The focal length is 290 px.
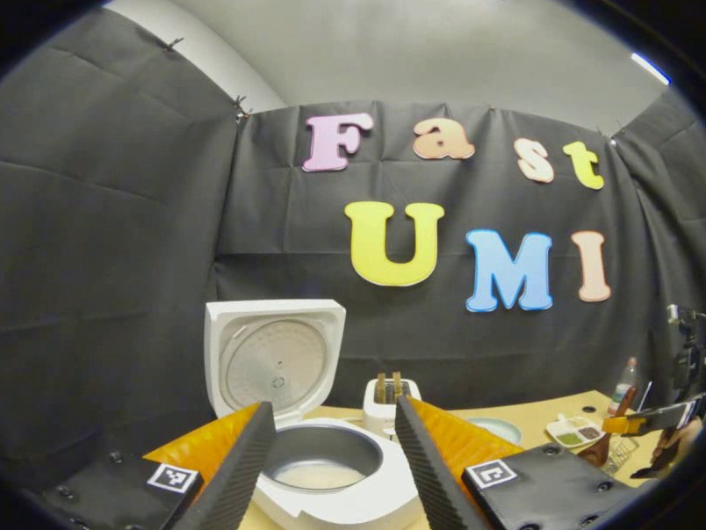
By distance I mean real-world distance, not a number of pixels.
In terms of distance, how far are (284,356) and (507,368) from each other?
82.5 cm

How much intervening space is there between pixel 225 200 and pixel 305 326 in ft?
3.119

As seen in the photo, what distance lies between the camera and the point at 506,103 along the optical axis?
6.813 feet

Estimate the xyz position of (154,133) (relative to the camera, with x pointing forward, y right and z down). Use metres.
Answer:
(0.706, -0.685, -0.555)

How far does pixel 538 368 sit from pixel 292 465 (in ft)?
2.999

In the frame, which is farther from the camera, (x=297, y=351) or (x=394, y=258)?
(x=394, y=258)

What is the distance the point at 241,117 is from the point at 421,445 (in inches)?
63.46

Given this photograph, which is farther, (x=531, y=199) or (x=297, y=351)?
(x=531, y=199)

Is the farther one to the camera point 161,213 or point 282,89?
point 282,89

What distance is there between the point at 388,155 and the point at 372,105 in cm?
35.6

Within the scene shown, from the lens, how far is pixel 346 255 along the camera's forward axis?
1010 mm

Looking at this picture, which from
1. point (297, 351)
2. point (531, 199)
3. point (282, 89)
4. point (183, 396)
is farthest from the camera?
point (282, 89)

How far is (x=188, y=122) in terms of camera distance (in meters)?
0.877

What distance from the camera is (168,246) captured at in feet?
2.711

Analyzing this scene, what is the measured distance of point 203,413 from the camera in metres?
0.861

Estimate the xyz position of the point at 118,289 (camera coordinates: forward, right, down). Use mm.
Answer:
(617, -690, 70)

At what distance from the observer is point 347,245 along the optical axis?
3.332ft

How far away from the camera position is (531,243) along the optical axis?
3.013ft

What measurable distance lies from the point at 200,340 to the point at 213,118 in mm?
1136

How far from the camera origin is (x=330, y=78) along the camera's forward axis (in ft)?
7.971

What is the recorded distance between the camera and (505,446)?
0.076m

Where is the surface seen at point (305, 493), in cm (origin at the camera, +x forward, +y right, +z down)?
(26.0, -5.7, 35.7)

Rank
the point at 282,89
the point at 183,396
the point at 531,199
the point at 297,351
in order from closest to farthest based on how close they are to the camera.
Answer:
the point at 297,351 → the point at 183,396 → the point at 531,199 → the point at 282,89
